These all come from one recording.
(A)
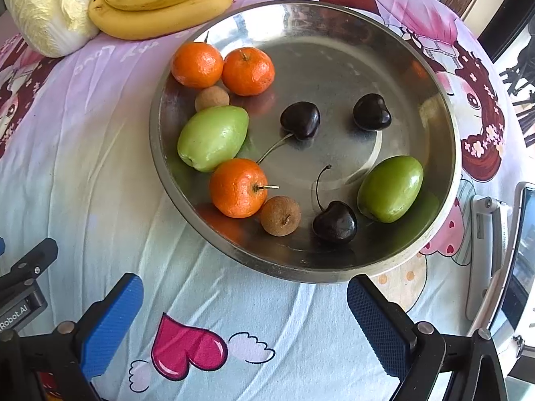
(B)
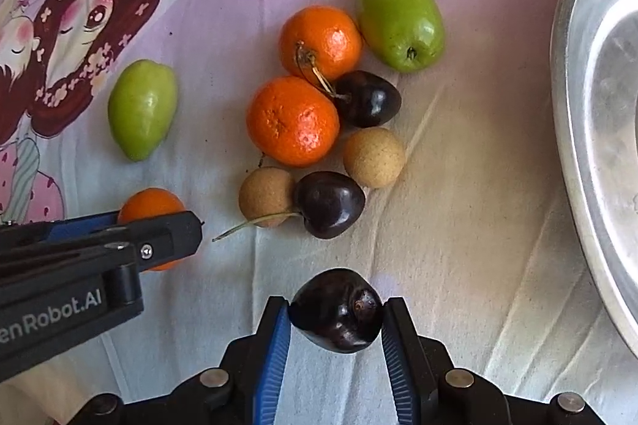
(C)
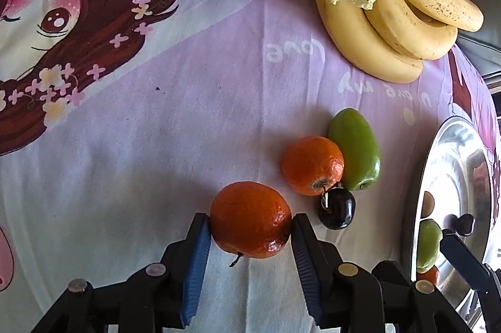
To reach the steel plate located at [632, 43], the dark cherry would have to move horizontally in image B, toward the right.
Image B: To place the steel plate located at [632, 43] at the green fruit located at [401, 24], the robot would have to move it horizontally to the left in the image.
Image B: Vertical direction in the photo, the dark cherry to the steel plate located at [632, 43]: up.
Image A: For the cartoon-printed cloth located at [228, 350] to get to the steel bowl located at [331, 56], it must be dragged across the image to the right.
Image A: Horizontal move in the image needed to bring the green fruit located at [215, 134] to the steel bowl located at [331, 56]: right.
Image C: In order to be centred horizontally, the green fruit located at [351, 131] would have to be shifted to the left.
